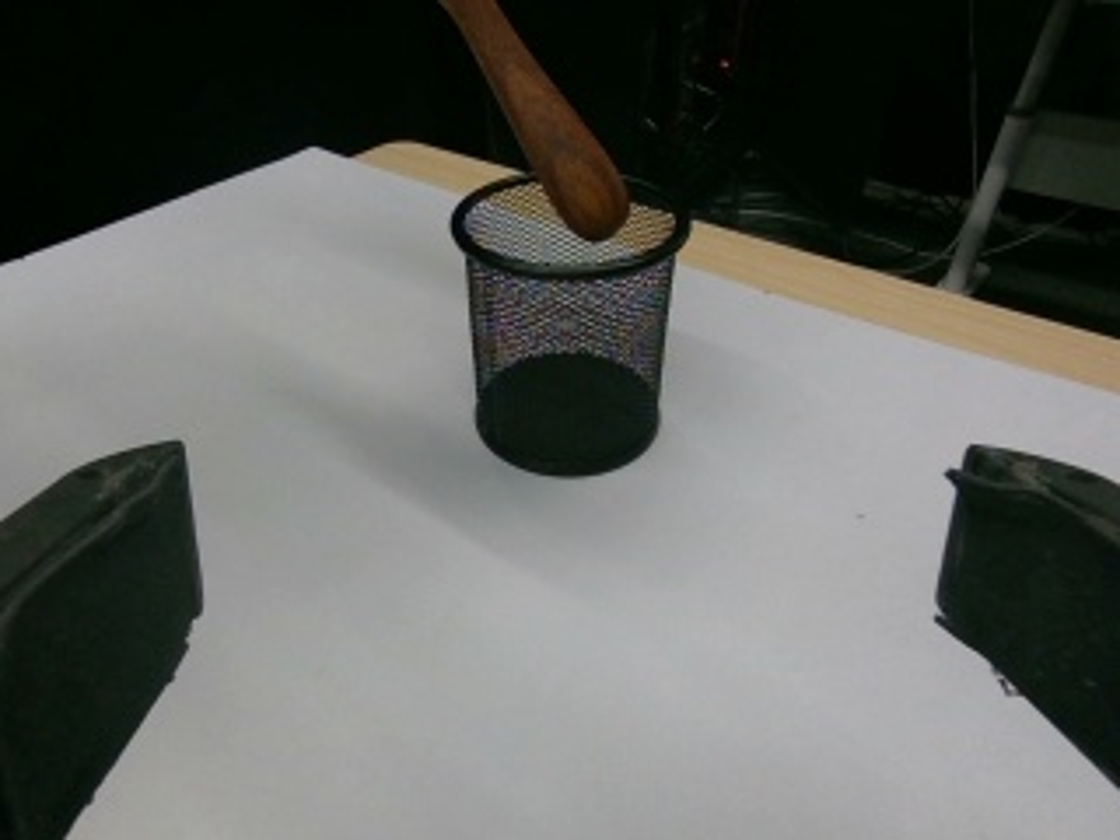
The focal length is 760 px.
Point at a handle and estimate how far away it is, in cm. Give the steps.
Location: (568, 162)
Edges: (512, 125), (560, 97)
Span in the image = √((560 − 512)² + (125 − 97)²) = 56 px
True span ≈ 1.9 cm
Depth = focal length × true span / span in the image = 760 × 1.9 / 56 = 25.8 cm
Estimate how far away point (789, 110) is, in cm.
176.7
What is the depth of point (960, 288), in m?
1.53
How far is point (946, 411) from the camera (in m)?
0.34
